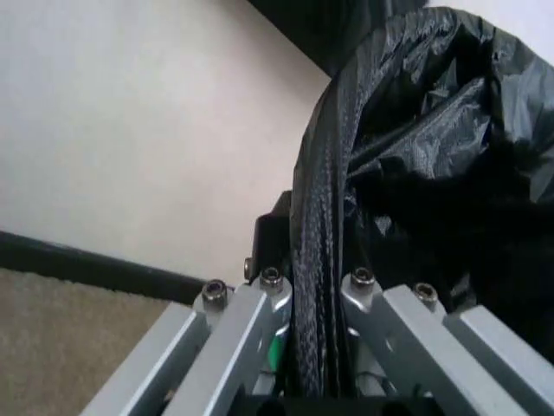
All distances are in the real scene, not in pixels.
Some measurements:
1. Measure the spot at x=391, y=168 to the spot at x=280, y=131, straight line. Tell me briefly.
roughly 290 millimeters
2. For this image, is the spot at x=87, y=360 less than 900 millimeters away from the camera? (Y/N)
Y
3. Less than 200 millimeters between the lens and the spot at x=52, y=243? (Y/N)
N
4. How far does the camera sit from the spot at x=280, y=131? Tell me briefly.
Estimated at 413 millimeters.
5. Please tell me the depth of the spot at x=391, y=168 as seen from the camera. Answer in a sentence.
I'd say 136 millimeters.
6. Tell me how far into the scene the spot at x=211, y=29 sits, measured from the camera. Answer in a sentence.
It's roughly 319 millimeters from the lens.
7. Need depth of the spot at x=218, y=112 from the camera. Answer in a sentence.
I'd estimate 372 millimeters.
